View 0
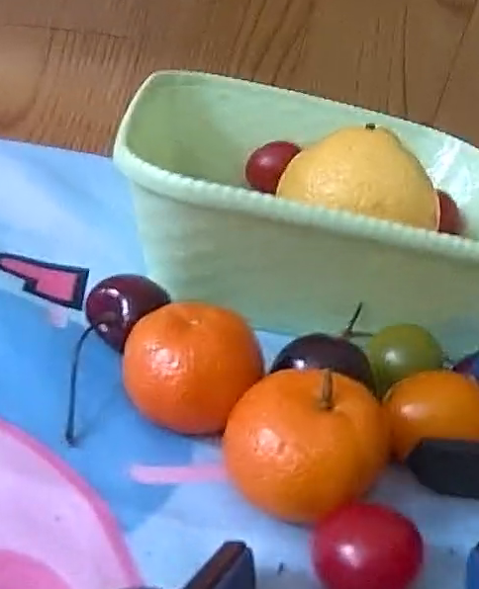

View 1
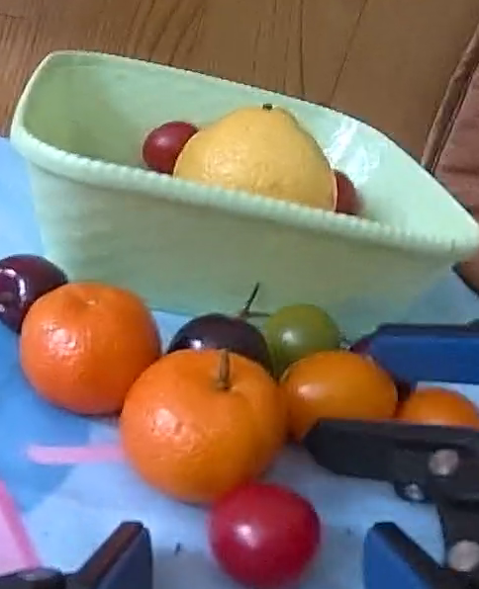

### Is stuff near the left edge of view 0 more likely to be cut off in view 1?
yes

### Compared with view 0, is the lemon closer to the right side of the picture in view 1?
no

